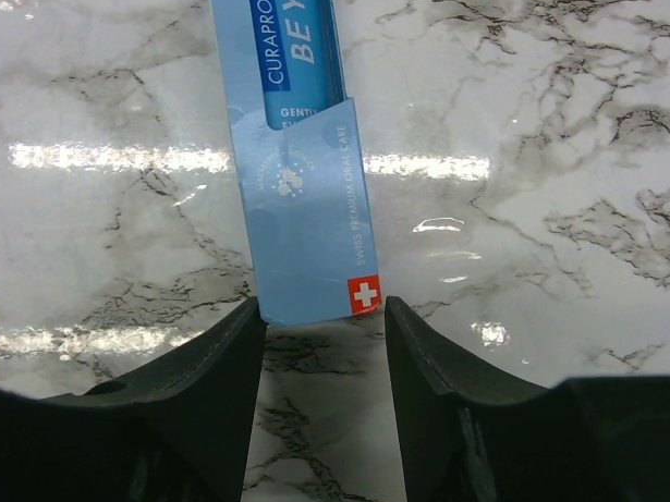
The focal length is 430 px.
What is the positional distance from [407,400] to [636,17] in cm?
17.7

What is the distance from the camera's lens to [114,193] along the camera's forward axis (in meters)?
0.149

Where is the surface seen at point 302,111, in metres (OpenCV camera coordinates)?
(-0.010, -0.041, 0.126)

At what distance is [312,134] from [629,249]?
139mm

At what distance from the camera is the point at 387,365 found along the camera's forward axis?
16.2cm

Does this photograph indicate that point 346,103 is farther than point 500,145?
No

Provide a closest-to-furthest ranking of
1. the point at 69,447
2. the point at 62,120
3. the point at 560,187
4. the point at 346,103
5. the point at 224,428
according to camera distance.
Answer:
the point at 69,447 → the point at 224,428 → the point at 346,103 → the point at 62,120 → the point at 560,187

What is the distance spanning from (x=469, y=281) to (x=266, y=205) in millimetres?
87

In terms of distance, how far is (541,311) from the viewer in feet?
0.550

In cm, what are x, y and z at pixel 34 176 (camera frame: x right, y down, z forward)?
(-10.2, -2.5, 14.6)

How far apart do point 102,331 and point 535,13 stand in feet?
0.655

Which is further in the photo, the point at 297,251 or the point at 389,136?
the point at 389,136

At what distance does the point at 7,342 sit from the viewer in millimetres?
147

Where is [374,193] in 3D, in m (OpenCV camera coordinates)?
(0.015, -0.021, 0.159)

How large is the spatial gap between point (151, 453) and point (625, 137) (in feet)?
0.637

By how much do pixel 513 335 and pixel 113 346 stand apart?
0.149m

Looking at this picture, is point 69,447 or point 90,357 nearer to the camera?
point 69,447

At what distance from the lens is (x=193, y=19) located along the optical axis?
149mm

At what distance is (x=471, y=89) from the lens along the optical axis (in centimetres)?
16.1

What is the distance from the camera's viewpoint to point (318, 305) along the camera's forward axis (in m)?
0.124

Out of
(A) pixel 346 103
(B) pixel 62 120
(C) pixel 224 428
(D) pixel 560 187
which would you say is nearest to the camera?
(C) pixel 224 428

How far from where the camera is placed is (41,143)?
14.6cm

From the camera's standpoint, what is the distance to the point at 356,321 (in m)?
0.160
